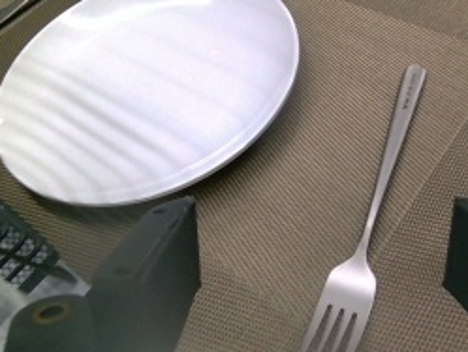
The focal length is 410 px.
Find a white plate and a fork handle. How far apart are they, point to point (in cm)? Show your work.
White plate: pixel (145, 89), depth ≈ 26.8 cm
Fork handle: pixel (416, 72), depth ≈ 24.9 cm
Gap in the image plane ≈ 17.2 cm
Depth gap = 26.8 - 24.9 = 1.9 cm
Straight-line distance = √(gap in the image plane² + depth gap²) = √(17.2² + 1.9²) = 17.3 cm
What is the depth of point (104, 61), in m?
0.286
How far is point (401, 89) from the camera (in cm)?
24.5
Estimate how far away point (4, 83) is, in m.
0.271
